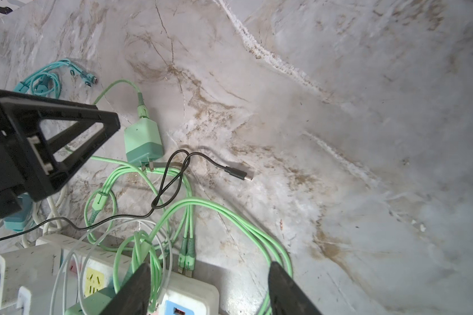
Am I, at my fingertips, closer than 6 centimetres to the white power strip seen at x=186, y=313?
A) No B) Yes
-> A
